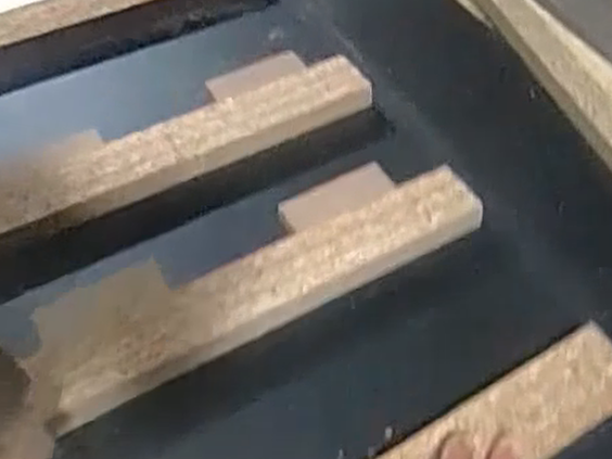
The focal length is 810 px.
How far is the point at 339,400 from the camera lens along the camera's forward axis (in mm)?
515

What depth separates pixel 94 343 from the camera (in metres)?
0.512

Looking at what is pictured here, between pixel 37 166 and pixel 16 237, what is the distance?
5.6 centimetres

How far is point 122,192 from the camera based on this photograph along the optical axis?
600 mm

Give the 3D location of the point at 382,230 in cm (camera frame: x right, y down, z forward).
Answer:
(5.3, 0.1, 55.0)

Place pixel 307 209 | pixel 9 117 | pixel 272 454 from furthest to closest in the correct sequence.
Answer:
pixel 9 117 > pixel 307 209 > pixel 272 454

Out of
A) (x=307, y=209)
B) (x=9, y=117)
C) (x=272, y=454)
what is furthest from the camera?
(x=9, y=117)

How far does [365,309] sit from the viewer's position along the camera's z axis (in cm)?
54.6

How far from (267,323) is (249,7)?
1.139ft

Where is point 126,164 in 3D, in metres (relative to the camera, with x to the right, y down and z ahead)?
(-0.127, -0.048, 0.607)

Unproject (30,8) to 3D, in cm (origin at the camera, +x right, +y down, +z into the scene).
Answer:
(-23.6, -19.4, 73.3)

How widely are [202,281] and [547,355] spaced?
0.222 metres

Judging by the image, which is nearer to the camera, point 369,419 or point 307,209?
point 369,419

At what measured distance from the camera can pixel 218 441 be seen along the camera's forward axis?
50.2 centimetres

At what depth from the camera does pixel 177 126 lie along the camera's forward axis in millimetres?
625

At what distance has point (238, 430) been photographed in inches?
19.90

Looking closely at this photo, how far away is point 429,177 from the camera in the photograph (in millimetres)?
576

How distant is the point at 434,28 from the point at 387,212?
230 mm

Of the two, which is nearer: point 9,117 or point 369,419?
point 369,419

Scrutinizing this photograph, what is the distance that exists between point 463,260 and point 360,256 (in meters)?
0.087

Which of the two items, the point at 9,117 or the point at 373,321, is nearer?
the point at 373,321

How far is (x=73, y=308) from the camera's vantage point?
0.531 metres

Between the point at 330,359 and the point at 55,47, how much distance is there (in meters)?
0.382
